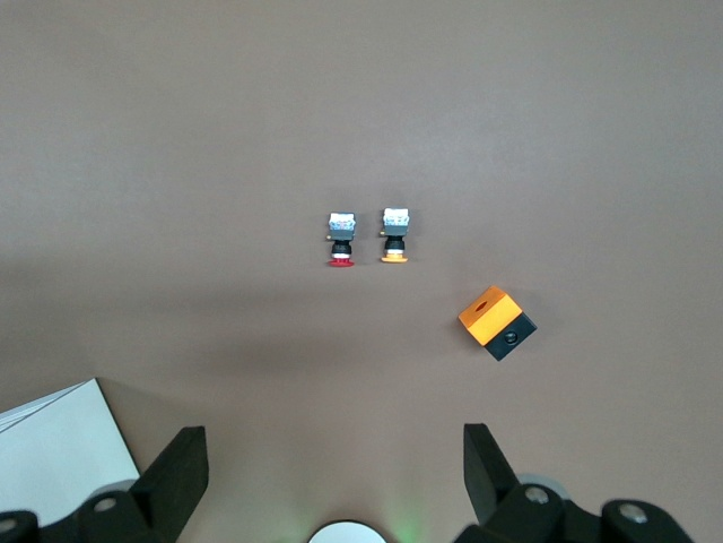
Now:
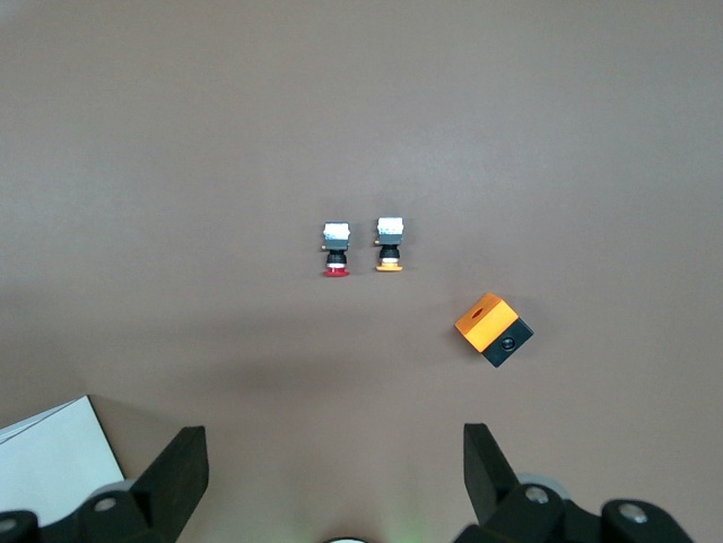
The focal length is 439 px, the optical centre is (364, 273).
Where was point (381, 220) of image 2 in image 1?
[387, 210]
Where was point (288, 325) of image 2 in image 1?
[292, 313]
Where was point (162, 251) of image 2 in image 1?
[167, 238]
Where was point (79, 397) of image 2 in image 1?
[88, 380]
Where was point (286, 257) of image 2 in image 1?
[291, 246]
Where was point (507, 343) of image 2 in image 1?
[510, 337]
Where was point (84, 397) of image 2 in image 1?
[92, 380]
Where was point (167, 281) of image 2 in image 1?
[173, 267]
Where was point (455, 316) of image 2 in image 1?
[459, 308]
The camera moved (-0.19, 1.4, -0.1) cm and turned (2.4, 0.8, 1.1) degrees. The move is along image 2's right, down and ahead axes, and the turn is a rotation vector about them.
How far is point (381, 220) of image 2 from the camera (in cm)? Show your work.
Match in image 1: (387, 210)
Lens distortion: small
Corrected for the turn = (387, 210) rotated by (-2.4, -0.8, -1.1) degrees = (380, 228)
Disparity in y = 228 − 220 = 8 px, too small to triangulate
Estimated depth ≈ 62.5 cm
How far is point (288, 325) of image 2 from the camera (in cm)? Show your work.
Match in image 1: (292, 313)
Lens distortion: small
Corrected for the turn = (292, 313) rotated by (-2.4, -0.8, -1.1) degrees = (286, 333)
Disparity in y = 333 − 325 = 8 px, too small to triangulate
Estimated depth ≈ 67.3 cm
